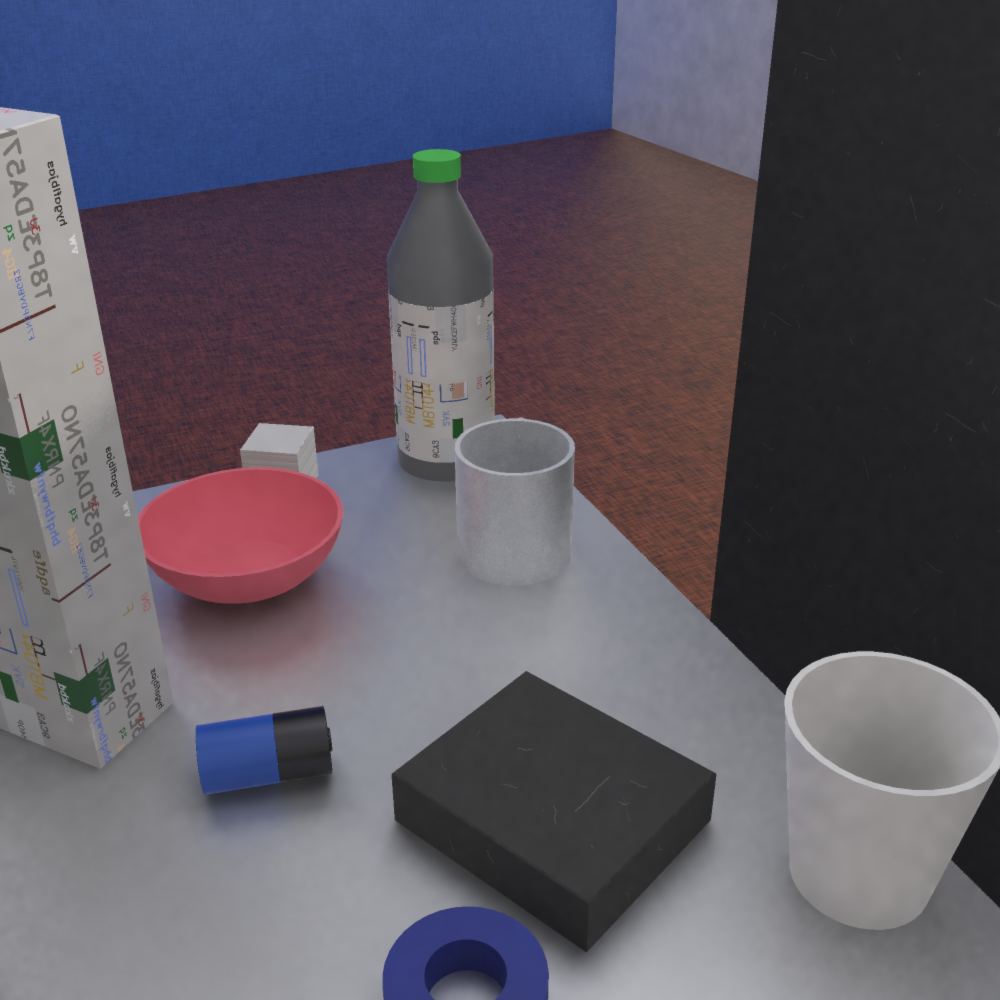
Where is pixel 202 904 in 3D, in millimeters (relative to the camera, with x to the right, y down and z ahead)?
(-128, 174, 502)

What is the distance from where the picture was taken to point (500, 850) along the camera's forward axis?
0.492m

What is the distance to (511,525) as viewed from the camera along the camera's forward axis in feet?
2.241

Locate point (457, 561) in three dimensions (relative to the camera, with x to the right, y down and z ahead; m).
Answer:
(-0.027, 0.038, 0.728)

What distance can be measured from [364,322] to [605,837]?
2242mm

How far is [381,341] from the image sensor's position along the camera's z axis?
254.6 centimetres

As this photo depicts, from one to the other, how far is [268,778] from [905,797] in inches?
11.23

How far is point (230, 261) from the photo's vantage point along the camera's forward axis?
2994mm

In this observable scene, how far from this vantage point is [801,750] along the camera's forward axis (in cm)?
45.8

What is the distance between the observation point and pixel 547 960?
1.566ft

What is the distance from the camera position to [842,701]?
51.0 cm

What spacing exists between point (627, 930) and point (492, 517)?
0.264m

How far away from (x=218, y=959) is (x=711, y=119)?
142.16 inches

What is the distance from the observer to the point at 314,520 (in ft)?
2.401

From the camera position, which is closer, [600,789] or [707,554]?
[600,789]

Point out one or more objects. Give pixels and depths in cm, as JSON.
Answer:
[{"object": "bottle", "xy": [439, 320], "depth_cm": 75.1}, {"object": "box", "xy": [554, 805], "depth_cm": 50.9}]

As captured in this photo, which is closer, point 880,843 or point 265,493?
point 880,843

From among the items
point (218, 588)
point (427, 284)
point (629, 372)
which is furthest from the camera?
point (629, 372)
